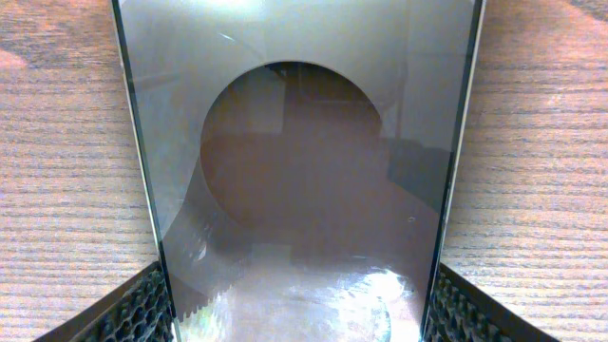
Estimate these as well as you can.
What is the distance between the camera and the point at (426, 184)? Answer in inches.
3.0
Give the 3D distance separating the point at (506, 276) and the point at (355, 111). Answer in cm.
7.5
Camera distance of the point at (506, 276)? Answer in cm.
9.6
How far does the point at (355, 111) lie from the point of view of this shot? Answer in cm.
7.0
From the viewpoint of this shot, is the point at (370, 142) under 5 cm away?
no
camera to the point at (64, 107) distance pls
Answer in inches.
3.2
